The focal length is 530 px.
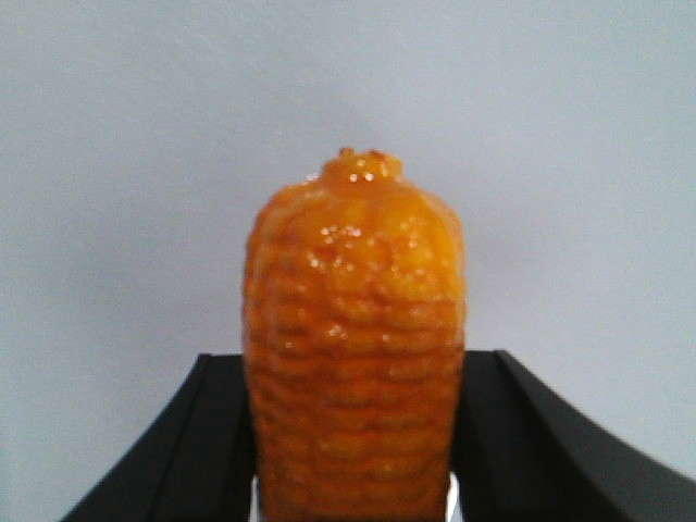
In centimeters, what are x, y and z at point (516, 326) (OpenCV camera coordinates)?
(5.7, 2.6, 18.0)

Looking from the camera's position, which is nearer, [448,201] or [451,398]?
[451,398]

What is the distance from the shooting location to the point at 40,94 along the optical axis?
0.174 metres

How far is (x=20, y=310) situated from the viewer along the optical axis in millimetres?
175

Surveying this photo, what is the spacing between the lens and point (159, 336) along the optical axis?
177mm

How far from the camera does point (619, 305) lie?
0.591 ft

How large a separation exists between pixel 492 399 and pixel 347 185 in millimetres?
46

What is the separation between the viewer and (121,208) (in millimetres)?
175

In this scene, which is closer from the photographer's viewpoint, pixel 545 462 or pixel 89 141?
pixel 545 462

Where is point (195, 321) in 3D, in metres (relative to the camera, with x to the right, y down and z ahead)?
(-0.049, 0.024, 0.177)

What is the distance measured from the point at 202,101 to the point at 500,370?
0.416 feet

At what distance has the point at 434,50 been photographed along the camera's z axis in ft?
0.580

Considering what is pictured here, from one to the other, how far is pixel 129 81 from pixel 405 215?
0.416 ft

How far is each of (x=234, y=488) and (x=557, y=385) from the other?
0.131m

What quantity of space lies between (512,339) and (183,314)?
110mm

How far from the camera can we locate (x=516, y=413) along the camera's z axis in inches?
3.63

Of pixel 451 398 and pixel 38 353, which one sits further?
pixel 38 353

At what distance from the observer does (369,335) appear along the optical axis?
84mm

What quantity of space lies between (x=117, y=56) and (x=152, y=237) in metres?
0.059

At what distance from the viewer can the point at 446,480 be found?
0.316 ft

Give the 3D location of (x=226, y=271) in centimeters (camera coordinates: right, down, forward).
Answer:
(-3.9, 0.8, 17.7)
